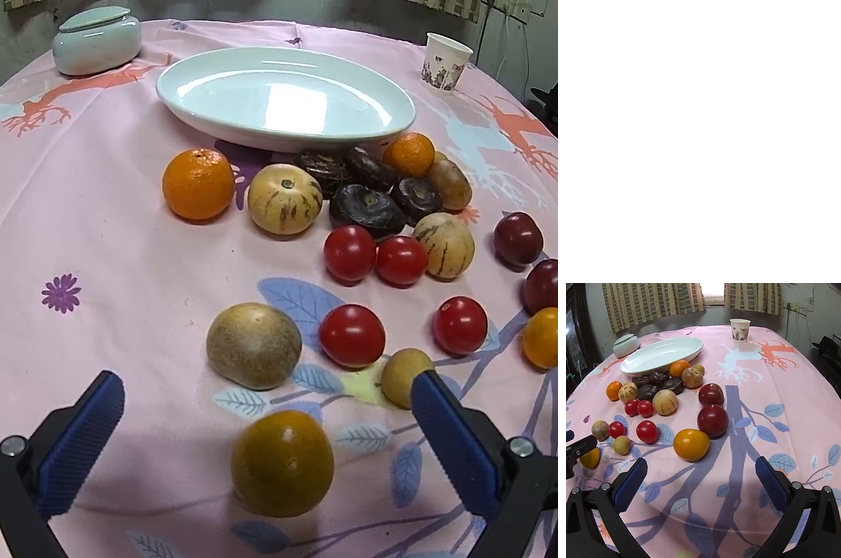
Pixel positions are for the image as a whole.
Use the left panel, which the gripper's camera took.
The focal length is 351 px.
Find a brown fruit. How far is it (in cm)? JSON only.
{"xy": [254, 345], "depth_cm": 14.0}
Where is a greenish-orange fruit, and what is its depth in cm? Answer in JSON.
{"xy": [281, 461], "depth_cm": 10.4}
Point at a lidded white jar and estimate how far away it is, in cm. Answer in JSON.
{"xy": [95, 41], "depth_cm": 35.8}
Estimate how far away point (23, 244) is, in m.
0.19
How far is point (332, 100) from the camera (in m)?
0.35
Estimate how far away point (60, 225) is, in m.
0.21
